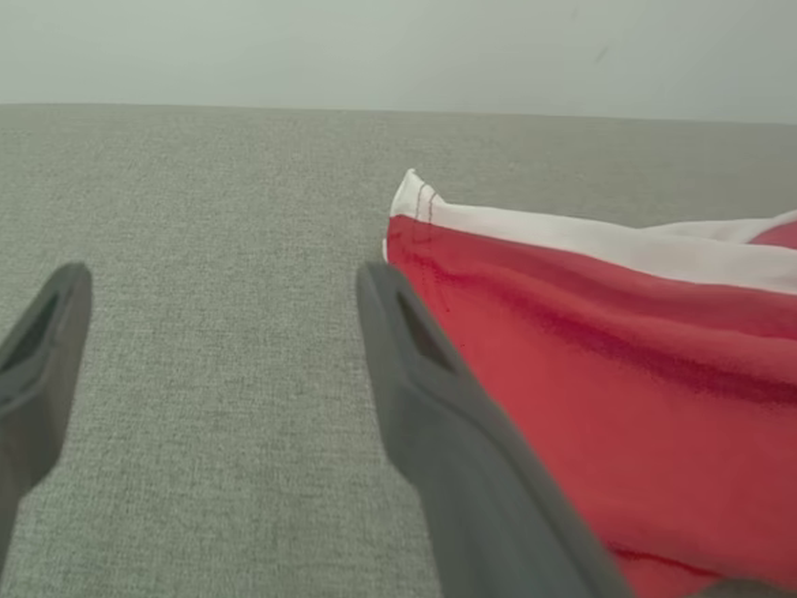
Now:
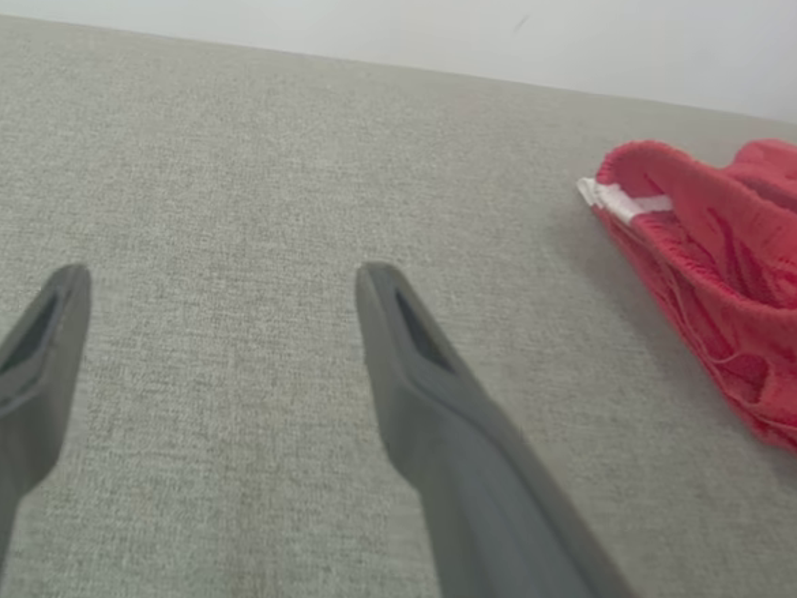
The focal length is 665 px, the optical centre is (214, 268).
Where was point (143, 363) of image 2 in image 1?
[273, 447]
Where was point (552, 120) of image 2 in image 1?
[651, 150]
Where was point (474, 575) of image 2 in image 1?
on the gripper
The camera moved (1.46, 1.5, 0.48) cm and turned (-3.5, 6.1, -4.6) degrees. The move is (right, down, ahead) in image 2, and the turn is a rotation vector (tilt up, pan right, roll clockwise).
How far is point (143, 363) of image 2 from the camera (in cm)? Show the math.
Match in image 1: (273, 447)
Lens distortion: small
With the camera's turn undone = (273, 447) rotated by (3.5, -6.1, 4.6) degrees = (189, 405)
Shift in x = 189 − 143 = 46 px
Pixels from centre = 189 − 214 = -25 px
Depth = (focal length × move right − pixels from centre × move ahead) / shift = (665 × 1.46 − (-25) × 0.48) / 46 = (970.9 − (-12)) / 46 = 982.9 / 46 = 21.4 cm
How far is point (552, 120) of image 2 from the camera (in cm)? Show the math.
Match in image 1: (651, 150)
Lens distortion: too large to triangulate
Depth by eye ≈ 38.9 cm
